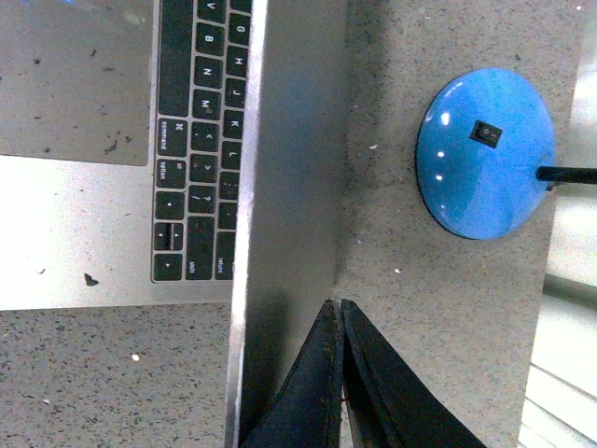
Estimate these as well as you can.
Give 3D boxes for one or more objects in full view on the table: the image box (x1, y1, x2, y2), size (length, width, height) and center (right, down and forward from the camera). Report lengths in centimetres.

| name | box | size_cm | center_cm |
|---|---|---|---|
| blue round lid | [416, 68, 555, 239] | [13.4, 12.1, 3.5] | [15.3, -5.6, 29.5] |

